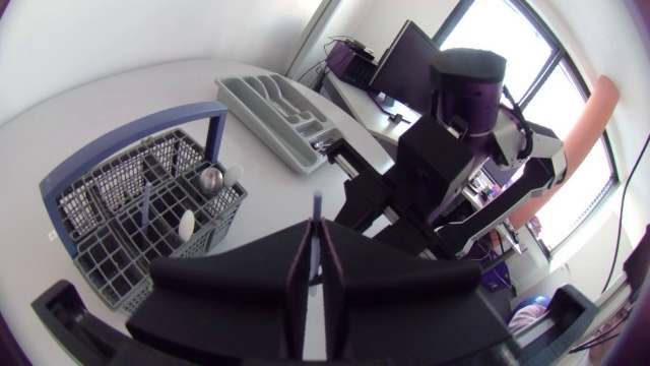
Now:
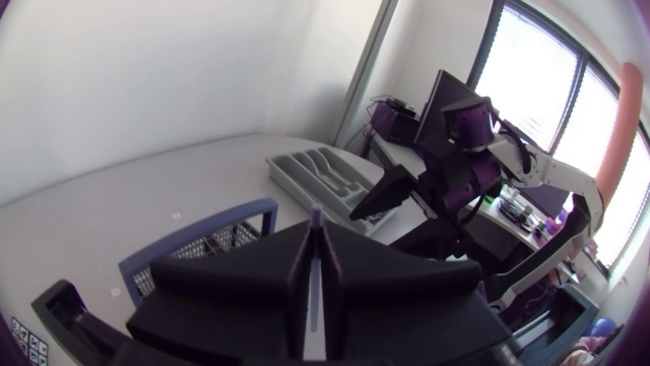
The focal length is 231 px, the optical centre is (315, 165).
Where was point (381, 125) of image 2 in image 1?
[336, 64]
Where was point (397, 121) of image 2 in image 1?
[354, 62]
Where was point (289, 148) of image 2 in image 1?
[241, 72]
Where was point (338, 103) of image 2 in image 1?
[295, 37]
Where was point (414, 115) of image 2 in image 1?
[373, 59]
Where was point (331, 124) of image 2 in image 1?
[285, 56]
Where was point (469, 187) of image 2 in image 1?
moved
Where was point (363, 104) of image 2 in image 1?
[320, 41]
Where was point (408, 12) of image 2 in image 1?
out of view
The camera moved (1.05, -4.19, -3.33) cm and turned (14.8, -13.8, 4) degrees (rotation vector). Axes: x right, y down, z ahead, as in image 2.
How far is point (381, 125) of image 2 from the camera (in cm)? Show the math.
Match in image 1: (336, 64)
Lens distortion: too large to triangulate
Estimated depth ~ 141.9 cm
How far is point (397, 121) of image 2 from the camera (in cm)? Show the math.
Match in image 1: (354, 62)
Lens distortion: too large to triangulate
Estimated depth ~ 132.6 cm
